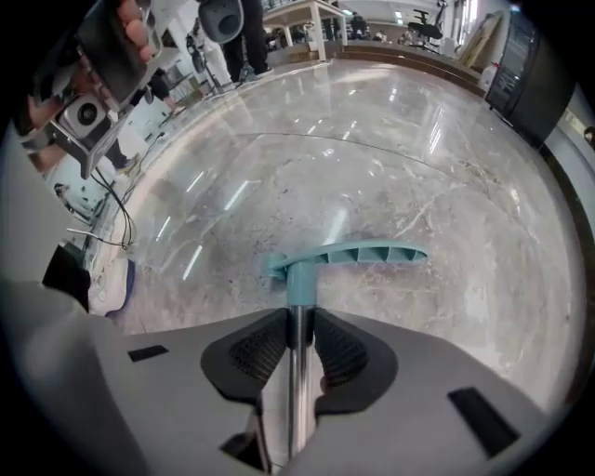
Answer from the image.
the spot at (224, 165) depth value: 215mm.
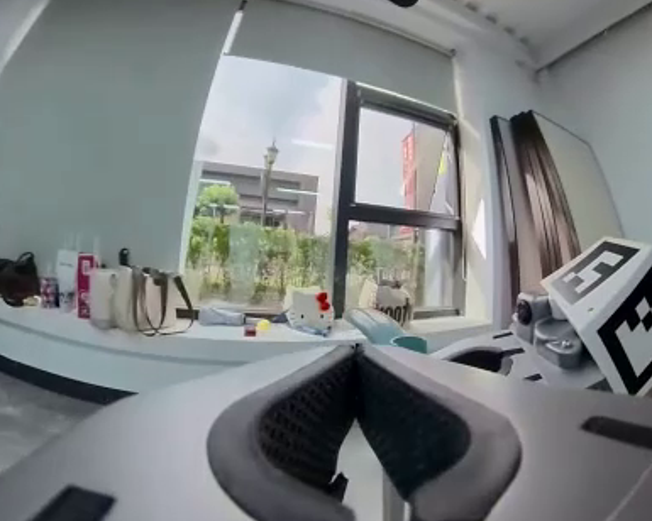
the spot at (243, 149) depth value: 1407mm.
